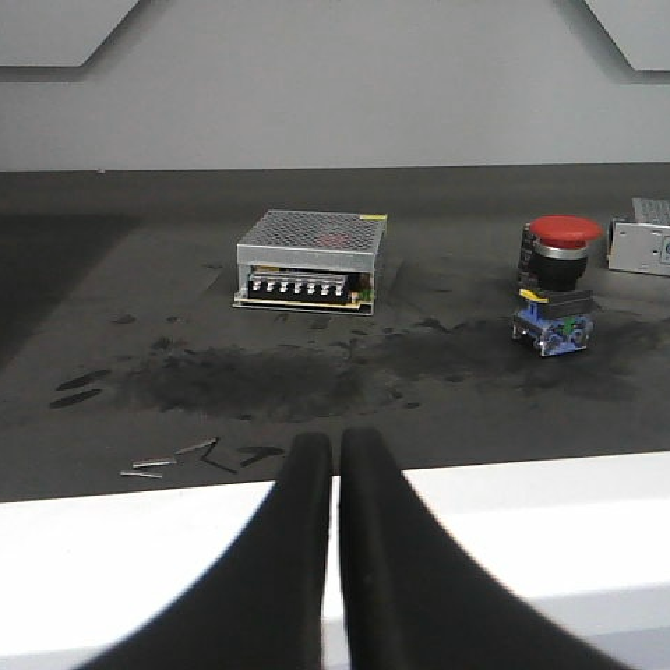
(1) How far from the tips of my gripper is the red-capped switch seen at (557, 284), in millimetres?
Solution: 310
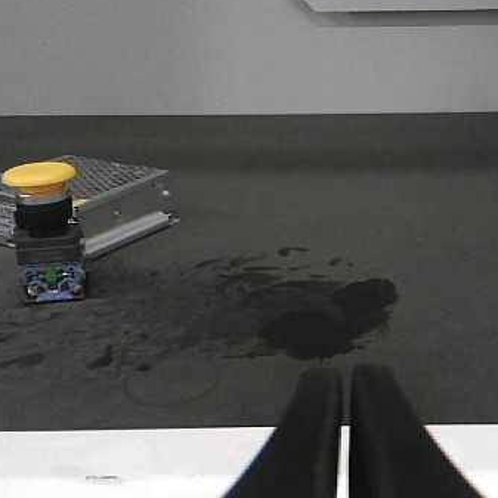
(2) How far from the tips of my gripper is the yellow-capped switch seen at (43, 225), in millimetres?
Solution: 341
